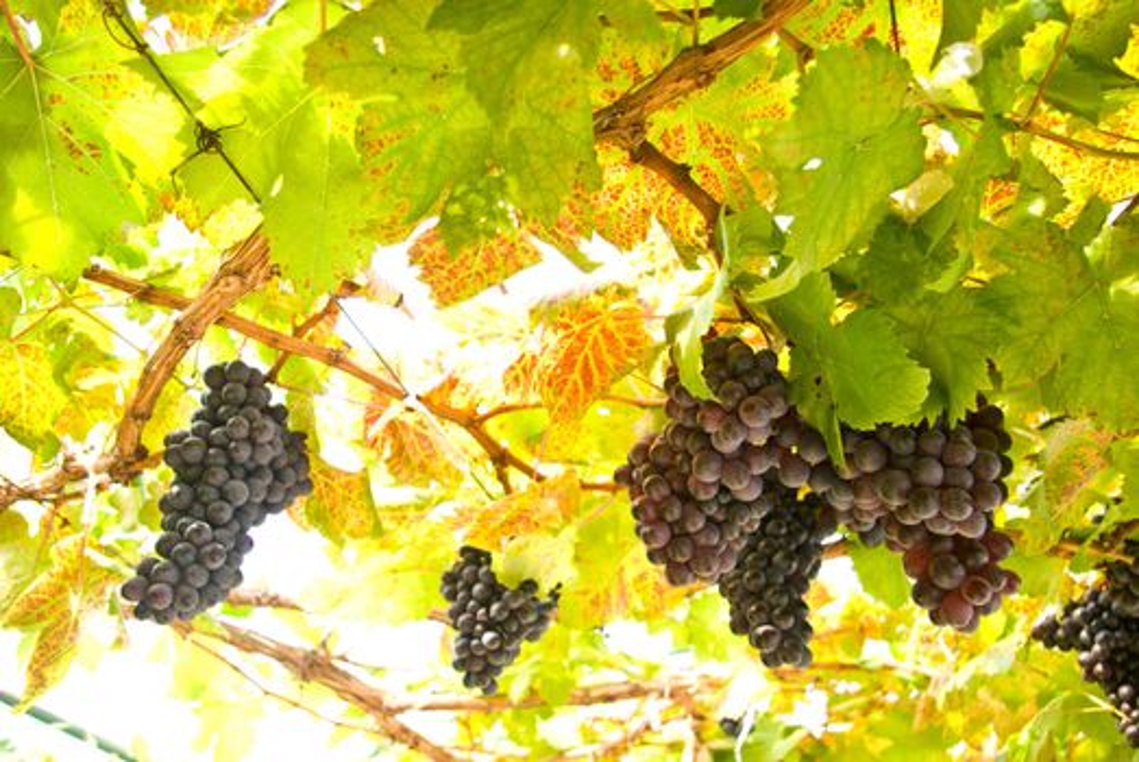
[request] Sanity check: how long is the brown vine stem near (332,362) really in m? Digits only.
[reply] 0.4
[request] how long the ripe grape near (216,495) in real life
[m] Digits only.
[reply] 0.2
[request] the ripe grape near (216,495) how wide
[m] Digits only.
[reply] 0.1
